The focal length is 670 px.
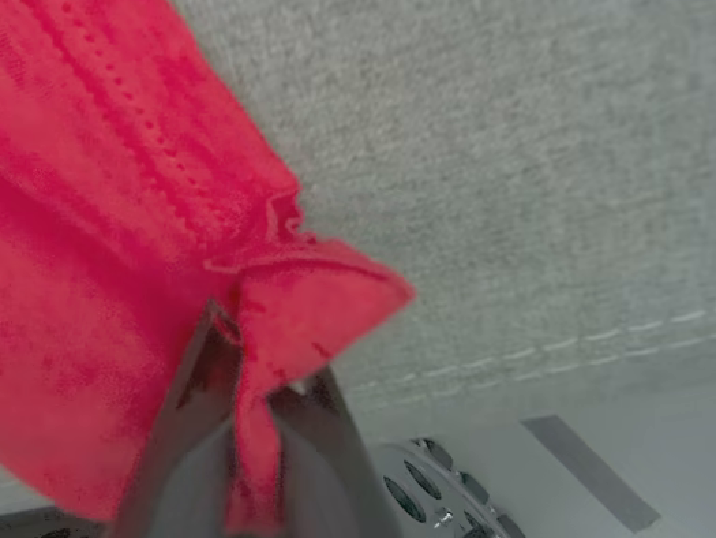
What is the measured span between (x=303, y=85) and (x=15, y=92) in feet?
0.140

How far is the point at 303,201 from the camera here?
0.348 ft

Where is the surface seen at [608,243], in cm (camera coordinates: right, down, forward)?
(3.8, -0.4, 11.3)

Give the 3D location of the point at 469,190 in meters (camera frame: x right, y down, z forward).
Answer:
(0.017, -0.012, 0.109)

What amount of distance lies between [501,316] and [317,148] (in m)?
0.041

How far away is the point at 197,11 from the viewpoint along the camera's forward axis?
0.092 metres

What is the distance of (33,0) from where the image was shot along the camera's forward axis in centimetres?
8.7

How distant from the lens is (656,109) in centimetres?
10.6

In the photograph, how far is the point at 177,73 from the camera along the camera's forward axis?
0.306ft

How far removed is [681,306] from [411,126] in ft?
0.169

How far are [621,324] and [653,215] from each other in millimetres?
18

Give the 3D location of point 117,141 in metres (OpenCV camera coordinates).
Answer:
(-0.035, -0.019, 0.094)

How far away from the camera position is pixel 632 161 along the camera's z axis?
10.9cm

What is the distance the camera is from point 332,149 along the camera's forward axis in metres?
0.105

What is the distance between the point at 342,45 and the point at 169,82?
0.026 meters

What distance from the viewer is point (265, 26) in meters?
0.095

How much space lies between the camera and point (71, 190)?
9.5cm
